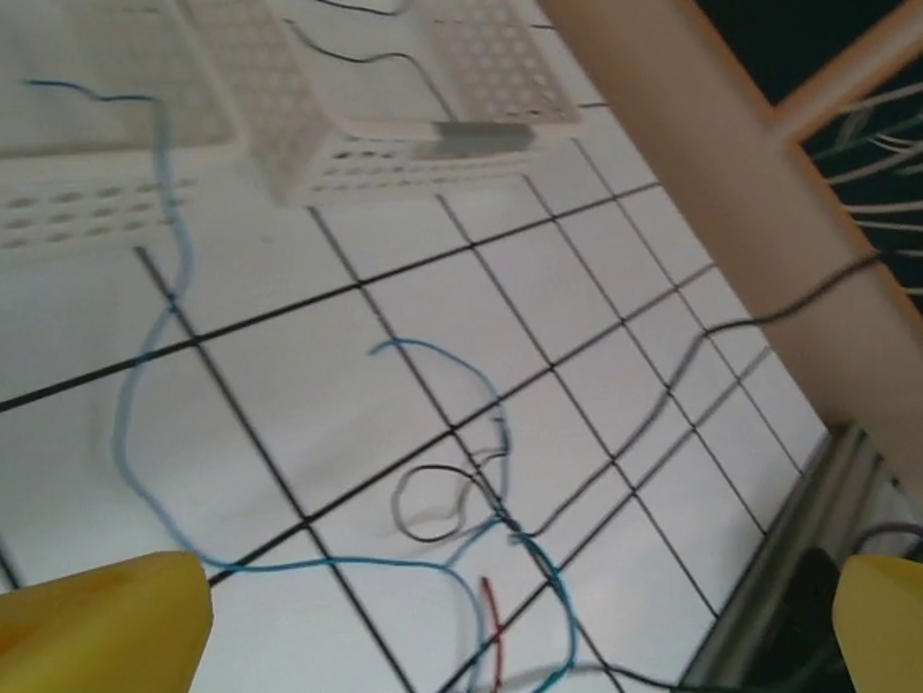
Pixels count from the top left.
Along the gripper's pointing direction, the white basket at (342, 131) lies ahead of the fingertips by 247 millimetres.
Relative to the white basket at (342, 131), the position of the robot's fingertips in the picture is lower.
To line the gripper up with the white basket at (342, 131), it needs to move 83 millimetres to the left.
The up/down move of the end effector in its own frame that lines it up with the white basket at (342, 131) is 33 millimetres up.
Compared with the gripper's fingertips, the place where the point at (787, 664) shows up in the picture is lower.
